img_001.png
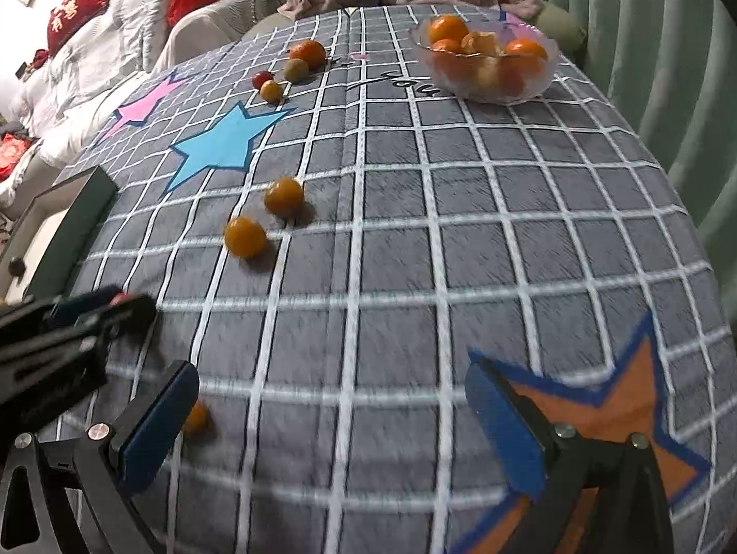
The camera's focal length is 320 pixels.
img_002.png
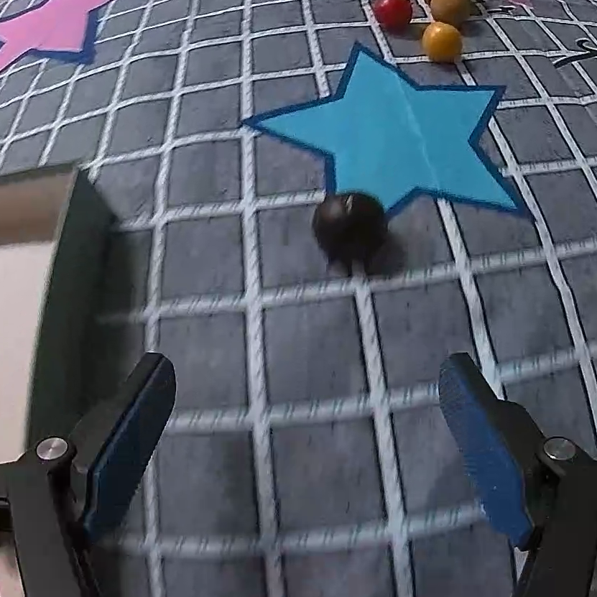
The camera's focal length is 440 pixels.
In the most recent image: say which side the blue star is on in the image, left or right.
right

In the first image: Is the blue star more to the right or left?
left

